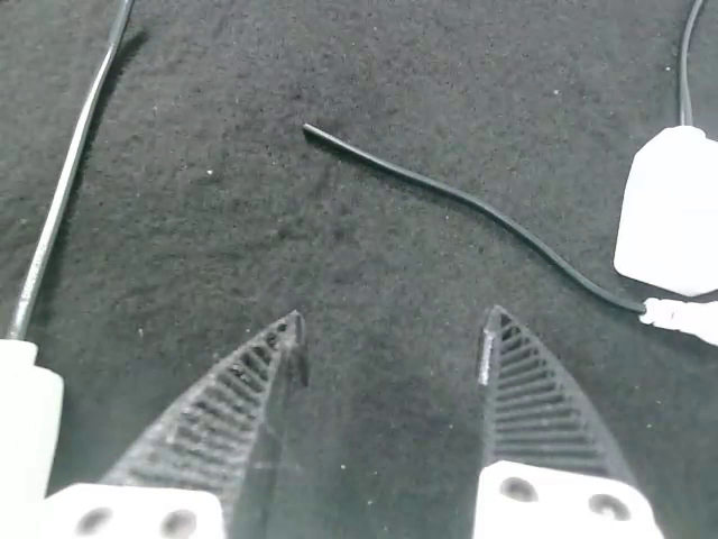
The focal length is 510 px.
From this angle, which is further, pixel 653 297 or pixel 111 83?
pixel 111 83

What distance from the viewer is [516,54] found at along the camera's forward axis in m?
0.194

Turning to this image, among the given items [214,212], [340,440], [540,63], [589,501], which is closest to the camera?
[589,501]

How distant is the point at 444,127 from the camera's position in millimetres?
183

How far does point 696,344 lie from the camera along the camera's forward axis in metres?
0.158

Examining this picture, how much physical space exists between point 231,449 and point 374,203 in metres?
0.103

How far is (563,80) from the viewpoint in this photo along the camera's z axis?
0.190m

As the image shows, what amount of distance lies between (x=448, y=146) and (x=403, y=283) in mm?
54

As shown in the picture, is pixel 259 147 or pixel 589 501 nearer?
pixel 589 501

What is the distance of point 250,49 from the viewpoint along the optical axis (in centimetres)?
19.2

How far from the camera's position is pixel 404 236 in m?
0.168

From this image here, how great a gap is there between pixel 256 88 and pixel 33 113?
7.9 centimetres

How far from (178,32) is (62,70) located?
44 mm

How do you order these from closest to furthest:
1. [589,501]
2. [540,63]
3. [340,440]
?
[589,501]
[340,440]
[540,63]

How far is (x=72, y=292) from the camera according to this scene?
0.524ft

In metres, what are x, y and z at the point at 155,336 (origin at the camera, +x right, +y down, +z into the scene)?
(-0.060, 0.023, 0.156)

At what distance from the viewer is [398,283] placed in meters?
0.163

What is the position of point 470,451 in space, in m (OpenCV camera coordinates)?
(0.034, 0.054, 0.146)

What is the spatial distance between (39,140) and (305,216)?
0.097 metres

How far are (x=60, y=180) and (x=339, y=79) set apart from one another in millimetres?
103

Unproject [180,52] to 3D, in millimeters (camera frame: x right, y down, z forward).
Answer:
(-64, -78, 191)

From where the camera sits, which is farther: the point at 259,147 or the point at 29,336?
the point at 259,147

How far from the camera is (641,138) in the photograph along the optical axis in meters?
0.182
